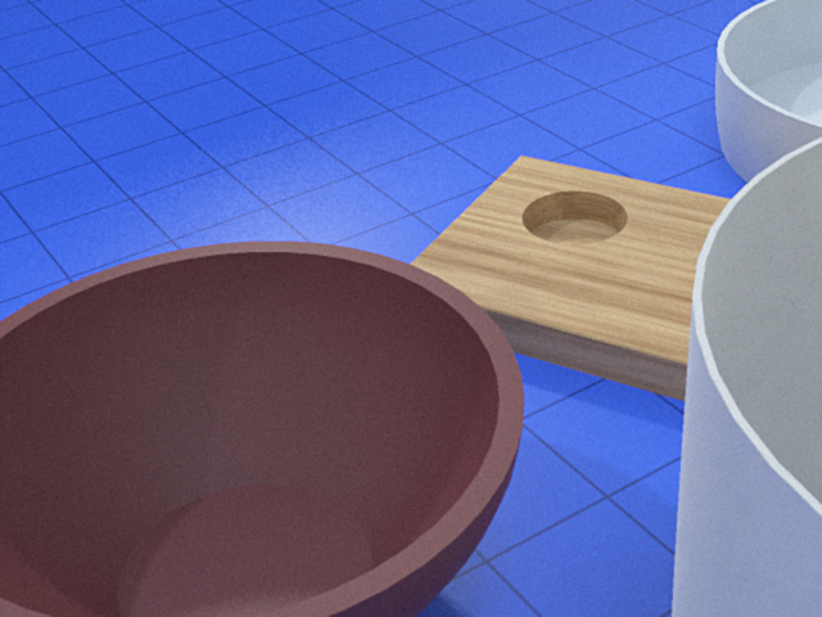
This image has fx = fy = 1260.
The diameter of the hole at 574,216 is 3.0cm.
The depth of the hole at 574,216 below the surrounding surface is 1.0cm.
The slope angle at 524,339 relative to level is 90 deg.
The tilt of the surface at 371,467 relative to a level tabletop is 48 deg.
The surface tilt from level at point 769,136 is 88 deg.
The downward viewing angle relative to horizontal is 35 deg.
